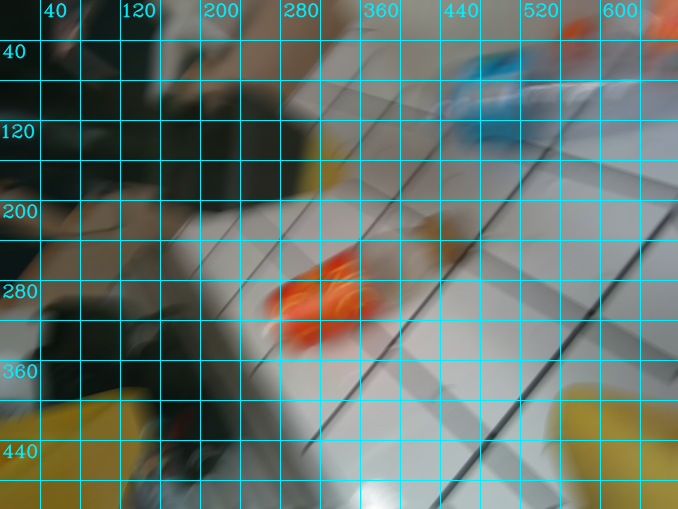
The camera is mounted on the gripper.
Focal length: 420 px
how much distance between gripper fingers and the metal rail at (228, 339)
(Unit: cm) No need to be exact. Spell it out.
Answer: thirty-eight centimetres
